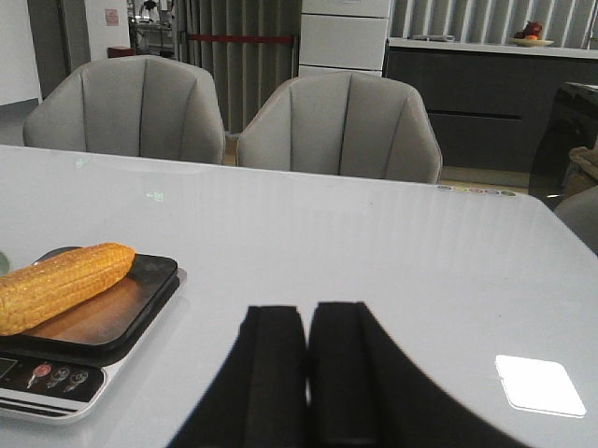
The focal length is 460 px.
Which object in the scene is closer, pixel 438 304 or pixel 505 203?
pixel 438 304

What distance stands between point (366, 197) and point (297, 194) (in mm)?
118

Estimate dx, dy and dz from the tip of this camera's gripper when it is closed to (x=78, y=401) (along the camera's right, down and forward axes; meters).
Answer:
(-0.149, 0.094, 0.194)

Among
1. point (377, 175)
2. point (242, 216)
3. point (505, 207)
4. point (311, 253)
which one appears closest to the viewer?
point (311, 253)

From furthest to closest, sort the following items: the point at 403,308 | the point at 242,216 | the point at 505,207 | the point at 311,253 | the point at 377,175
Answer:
the point at 377,175
the point at 505,207
the point at 242,216
the point at 311,253
the point at 403,308

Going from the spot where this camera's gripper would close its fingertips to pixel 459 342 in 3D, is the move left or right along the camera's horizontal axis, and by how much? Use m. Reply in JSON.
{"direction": "right", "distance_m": 0.150}

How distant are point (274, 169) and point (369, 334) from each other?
1066mm

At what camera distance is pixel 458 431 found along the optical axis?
0.221 feet

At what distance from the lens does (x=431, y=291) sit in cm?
51.4

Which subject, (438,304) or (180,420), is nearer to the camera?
(180,420)

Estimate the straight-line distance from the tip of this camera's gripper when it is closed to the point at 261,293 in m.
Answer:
0.38

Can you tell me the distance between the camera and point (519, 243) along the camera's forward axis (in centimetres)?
64.7

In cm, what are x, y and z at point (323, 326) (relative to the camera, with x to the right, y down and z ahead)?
(0.6, 2.4, 10.0)

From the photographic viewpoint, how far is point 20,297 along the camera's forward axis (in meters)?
0.34

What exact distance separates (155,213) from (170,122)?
22.58 inches

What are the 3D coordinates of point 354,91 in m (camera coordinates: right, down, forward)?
(0.149, -0.311, 1.172)

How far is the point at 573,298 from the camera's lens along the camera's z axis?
51.6 cm

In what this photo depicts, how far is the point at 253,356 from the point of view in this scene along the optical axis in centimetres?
8.9

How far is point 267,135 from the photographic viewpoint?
1129 millimetres

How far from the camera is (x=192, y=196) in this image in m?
0.75

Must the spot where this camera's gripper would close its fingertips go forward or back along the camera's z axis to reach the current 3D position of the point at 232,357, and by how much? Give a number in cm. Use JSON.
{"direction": "back", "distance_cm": 2.6}

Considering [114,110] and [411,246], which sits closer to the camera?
[411,246]

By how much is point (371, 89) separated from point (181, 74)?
0.49 m

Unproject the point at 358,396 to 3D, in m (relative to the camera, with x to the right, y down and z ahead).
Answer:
(0.011, 0.031, 0.079)

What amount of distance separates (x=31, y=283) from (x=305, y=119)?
0.89 meters

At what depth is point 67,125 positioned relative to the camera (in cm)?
116.1

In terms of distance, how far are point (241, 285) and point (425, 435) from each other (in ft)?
1.46
